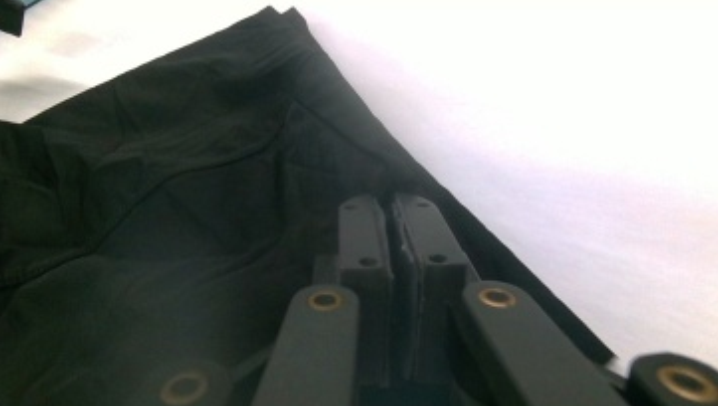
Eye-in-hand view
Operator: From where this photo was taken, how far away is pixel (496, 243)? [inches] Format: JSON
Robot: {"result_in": 5.8}
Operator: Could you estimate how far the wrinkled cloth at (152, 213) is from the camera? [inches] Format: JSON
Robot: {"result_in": 6.9}
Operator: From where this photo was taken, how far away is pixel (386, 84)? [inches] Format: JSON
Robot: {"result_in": 9.0}
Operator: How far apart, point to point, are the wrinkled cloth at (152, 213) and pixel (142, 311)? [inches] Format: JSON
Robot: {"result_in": 1.7}
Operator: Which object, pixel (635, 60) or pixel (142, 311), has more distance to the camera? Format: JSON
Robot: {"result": "pixel (635, 60)"}
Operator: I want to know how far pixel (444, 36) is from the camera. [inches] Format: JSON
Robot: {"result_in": 9.6}
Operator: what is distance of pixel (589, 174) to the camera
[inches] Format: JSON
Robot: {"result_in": 6.8}
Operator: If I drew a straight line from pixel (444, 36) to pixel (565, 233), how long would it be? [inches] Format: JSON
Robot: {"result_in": 5.4}
